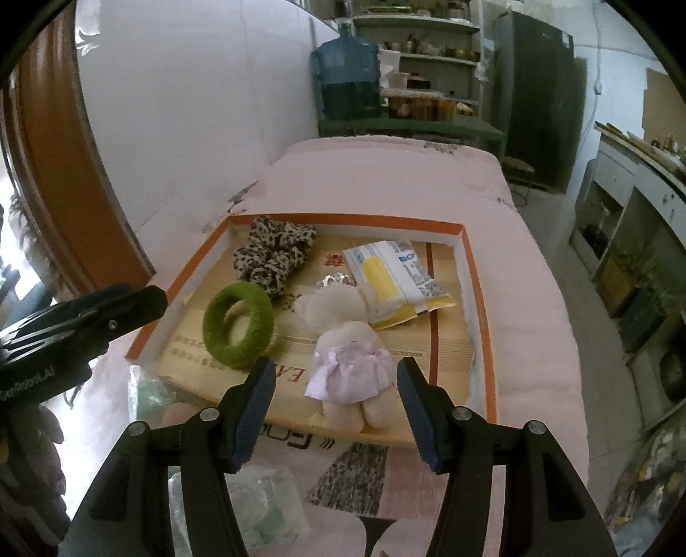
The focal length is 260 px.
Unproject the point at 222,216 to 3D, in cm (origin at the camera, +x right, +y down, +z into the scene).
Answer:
(-19.4, -12.9, 39.8)

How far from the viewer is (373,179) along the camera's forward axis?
0.435 meters

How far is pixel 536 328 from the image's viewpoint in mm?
203

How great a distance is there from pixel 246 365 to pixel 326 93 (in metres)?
1.158

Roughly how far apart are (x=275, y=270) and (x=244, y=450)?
187 mm

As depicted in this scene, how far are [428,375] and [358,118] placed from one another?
111.9 centimetres

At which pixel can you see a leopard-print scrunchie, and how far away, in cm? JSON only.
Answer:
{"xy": [274, 253], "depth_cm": 26.5}

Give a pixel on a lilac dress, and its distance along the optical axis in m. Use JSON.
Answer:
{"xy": [350, 355], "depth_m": 0.164}

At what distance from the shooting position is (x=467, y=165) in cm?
47.3

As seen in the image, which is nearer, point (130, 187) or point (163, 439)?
point (163, 439)

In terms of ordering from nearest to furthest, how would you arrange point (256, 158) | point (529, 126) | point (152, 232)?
point (152, 232), point (256, 158), point (529, 126)

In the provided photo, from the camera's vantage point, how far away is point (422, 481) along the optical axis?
5.30 inches

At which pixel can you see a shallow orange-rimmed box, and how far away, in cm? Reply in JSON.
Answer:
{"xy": [469, 266], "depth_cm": 23.2}

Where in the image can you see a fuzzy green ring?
[238,325]

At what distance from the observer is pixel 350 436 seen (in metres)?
0.142

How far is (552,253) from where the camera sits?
3.478 ft

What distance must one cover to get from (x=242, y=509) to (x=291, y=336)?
0.143m

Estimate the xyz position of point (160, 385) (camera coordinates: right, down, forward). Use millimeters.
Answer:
(-138, 71, 162)

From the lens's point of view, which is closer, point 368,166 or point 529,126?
point 368,166

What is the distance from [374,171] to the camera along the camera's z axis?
0.460 meters

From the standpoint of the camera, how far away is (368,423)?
160 mm
